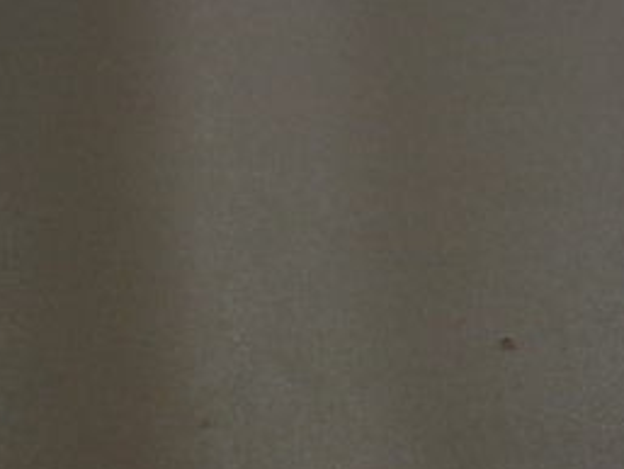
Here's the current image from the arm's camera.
Give me the range from the camera to the point at (x=268, y=273). Round it.
The depth is 23 cm.
distance from camera to the point at (x=312, y=304)? Round it.
I'd say 22 cm.
What distance is there between the point at (x=268, y=273) and the point at (x=309, y=127)? Round it.
About 4 cm, straight-line.
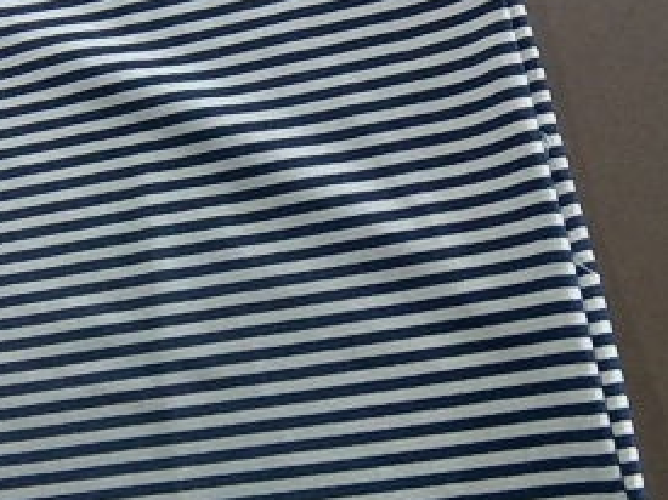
Give me the range from the camera to the point at (x=110, y=418). Round it.
The depth is 31 cm.
distance from camera to the point at (x=652, y=15)? Round it.
I'd say 30 cm.
What distance is there between the point at (x=321, y=217) and the point at (x=618, y=129)? Round it.
About 8 cm, straight-line.
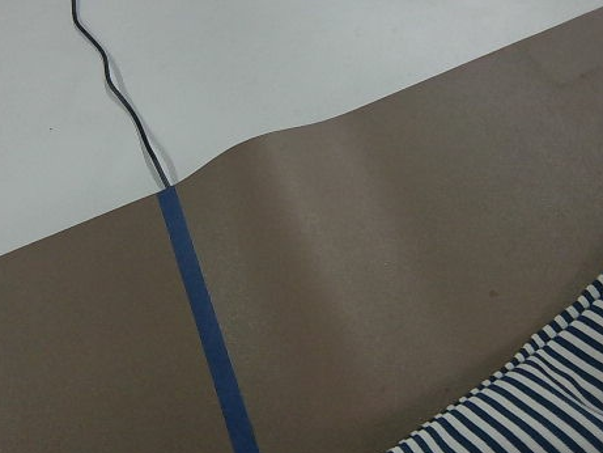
Give me the range from the camera to the point at (x=49, y=125). Round it.
The depth is 48 cm.
distance from camera to the point at (x=467, y=376)? Round it.
I'd say 25 cm.
What distance is there between the point at (x=499, y=206) and the point at (x=97, y=164)? Round it.
About 31 cm, straight-line.
